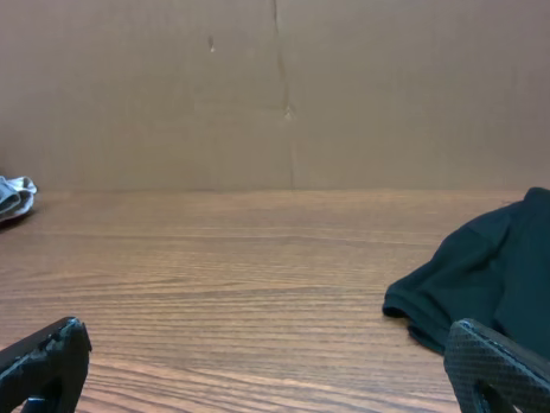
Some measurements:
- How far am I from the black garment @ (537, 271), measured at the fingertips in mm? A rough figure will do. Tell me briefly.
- My estimate: 381 millimetres.
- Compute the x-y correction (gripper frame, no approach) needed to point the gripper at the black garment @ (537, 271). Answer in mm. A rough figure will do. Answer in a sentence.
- Move the gripper 260 millimetres to the right and 147 millimetres down.
